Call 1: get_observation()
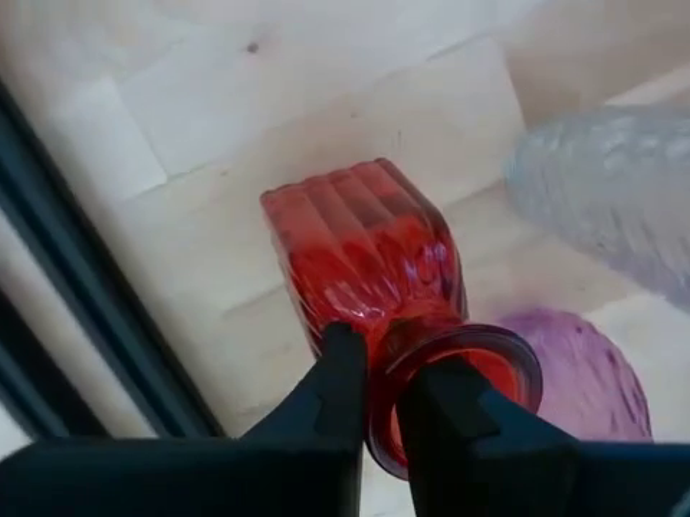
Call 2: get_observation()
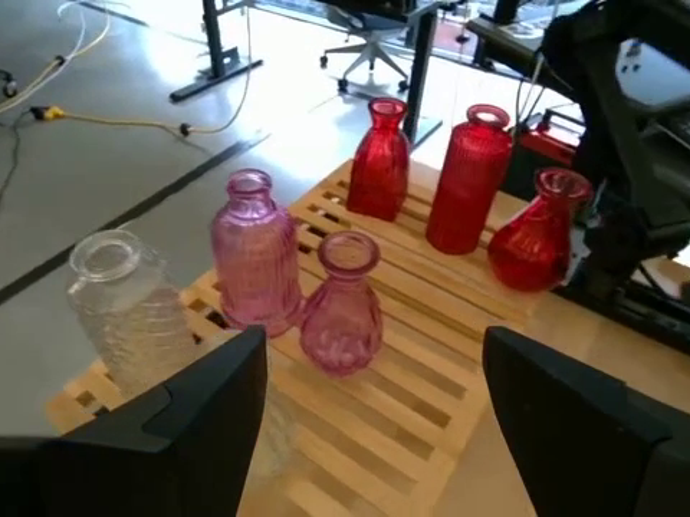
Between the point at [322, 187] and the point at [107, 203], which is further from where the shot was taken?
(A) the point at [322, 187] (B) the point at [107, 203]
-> B
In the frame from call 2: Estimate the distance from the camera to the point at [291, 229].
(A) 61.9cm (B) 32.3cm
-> B
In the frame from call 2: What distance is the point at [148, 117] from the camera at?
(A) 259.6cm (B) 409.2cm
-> A
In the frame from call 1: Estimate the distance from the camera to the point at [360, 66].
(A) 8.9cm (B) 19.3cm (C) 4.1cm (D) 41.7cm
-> B
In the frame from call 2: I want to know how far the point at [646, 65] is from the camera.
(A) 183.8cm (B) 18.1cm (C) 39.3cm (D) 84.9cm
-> D
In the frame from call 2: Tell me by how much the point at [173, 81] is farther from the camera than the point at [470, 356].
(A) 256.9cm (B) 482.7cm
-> A
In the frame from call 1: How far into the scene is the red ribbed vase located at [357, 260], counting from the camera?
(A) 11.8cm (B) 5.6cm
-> A
